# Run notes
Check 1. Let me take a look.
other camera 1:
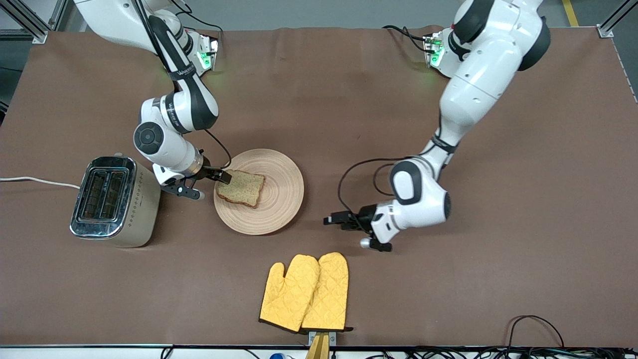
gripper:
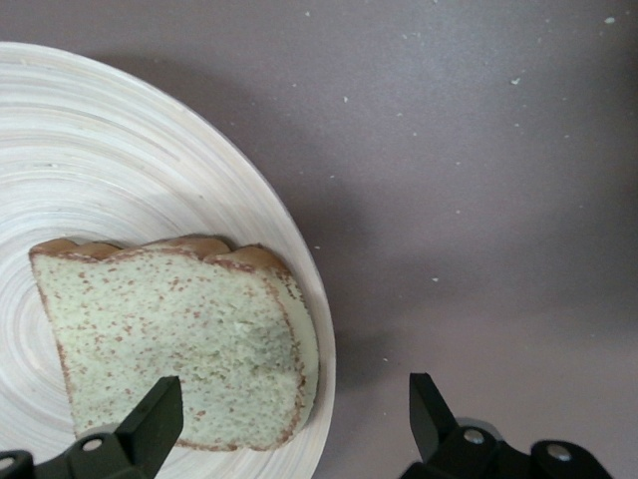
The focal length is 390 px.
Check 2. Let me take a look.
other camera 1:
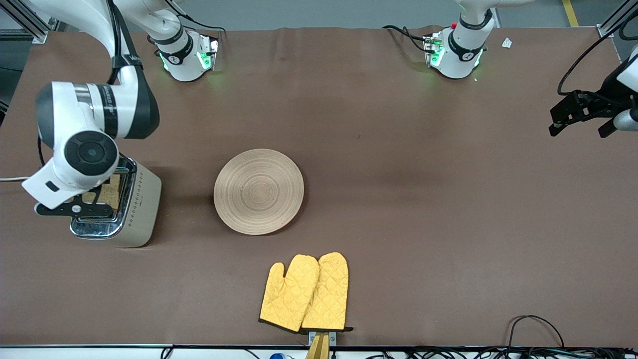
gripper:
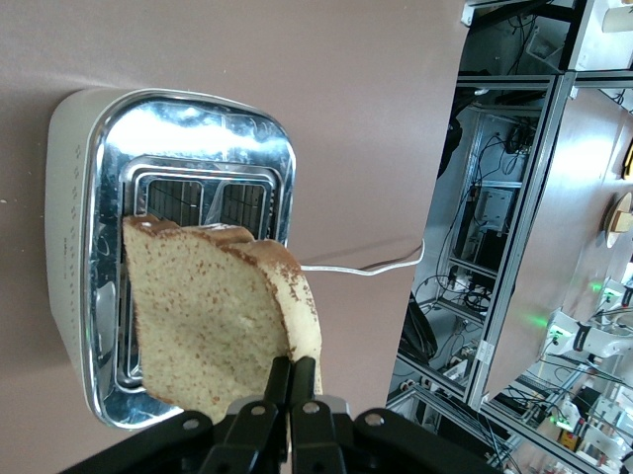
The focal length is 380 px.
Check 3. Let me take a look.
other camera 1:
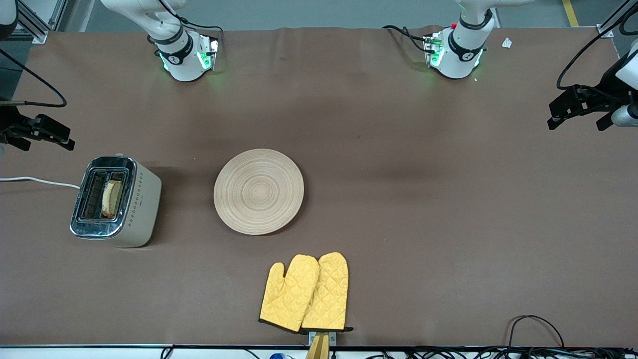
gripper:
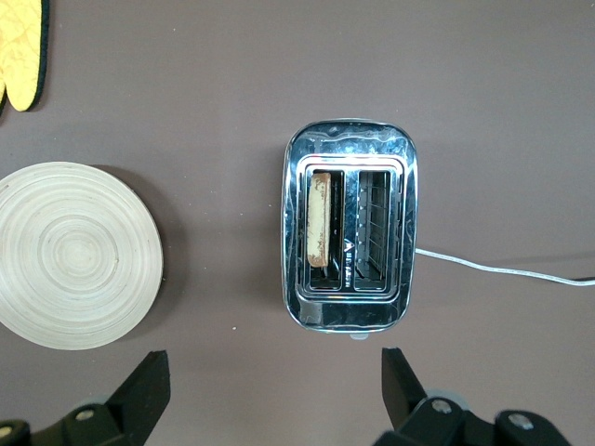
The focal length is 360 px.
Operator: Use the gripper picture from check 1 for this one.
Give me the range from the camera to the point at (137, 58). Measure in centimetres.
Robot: about 19.8 centimeters
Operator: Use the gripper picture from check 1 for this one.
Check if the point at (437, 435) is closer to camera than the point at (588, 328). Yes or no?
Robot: yes
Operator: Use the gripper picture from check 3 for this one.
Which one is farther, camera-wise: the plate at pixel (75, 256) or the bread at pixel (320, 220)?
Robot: the plate
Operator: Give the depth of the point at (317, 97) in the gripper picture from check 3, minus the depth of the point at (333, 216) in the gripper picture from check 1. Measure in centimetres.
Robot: 35.9 centimeters
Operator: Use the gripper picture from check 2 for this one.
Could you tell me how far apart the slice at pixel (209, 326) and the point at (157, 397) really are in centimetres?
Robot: about 7.4 centimeters
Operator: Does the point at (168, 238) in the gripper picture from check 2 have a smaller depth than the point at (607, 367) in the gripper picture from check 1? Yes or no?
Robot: yes
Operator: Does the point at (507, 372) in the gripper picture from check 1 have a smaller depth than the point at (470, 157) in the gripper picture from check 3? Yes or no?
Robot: yes
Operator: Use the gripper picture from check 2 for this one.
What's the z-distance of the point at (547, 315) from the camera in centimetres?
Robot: about 170.3 centimeters
